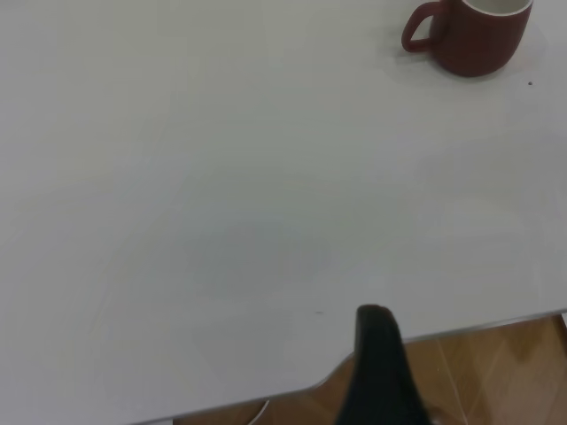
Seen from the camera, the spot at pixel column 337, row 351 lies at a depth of 46.7 cm.
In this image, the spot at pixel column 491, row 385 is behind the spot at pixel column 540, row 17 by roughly 75.2 cm.
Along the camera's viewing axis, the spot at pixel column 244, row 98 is 58.0 cm out.
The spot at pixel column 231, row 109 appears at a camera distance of 57.5 cm.
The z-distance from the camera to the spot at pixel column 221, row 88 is 58.6 cm.
